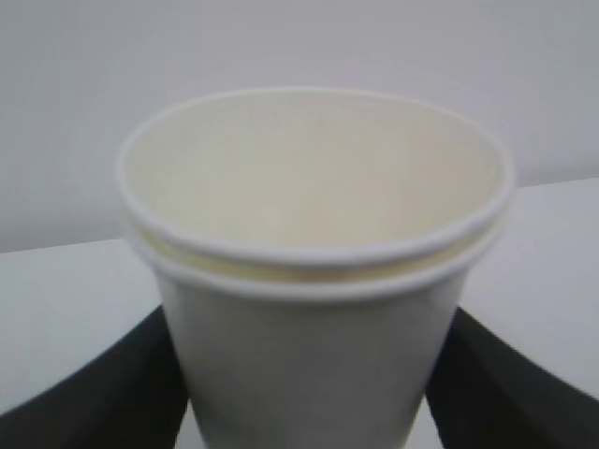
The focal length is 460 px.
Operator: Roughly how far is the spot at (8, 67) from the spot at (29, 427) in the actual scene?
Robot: Around 0.236 m, point to point.
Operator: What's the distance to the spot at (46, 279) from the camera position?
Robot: It's roughly 0.232 m from the lens.
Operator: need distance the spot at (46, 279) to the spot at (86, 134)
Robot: Approximately 0.085 m.
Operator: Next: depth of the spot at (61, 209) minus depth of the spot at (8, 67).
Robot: Close to 0.040 m.
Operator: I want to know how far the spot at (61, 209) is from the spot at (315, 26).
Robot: Around 0.189 m, point to point.
